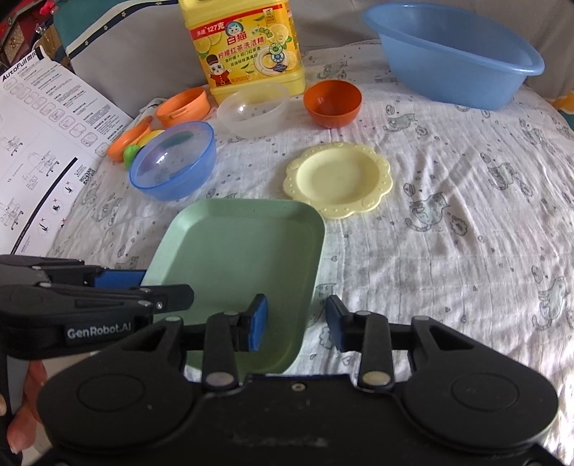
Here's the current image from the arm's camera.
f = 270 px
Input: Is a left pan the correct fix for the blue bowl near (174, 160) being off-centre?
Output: yes
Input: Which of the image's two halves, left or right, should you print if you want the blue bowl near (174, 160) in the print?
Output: left
